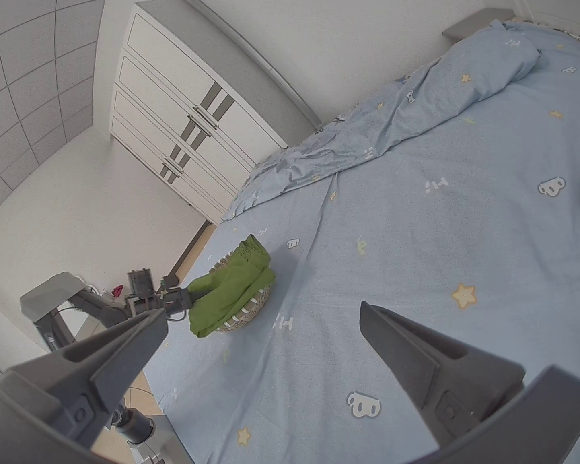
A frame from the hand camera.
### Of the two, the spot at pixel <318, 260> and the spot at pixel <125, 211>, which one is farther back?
The spot at pixel <125, 211>.

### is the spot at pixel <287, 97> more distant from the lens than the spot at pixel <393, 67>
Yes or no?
Yes.

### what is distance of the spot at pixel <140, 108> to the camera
4.4 feet.

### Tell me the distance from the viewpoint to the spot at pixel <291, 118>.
4.7 feet.

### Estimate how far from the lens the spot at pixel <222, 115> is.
4.1 feet.

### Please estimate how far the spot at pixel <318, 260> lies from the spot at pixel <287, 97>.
4.9 feet.

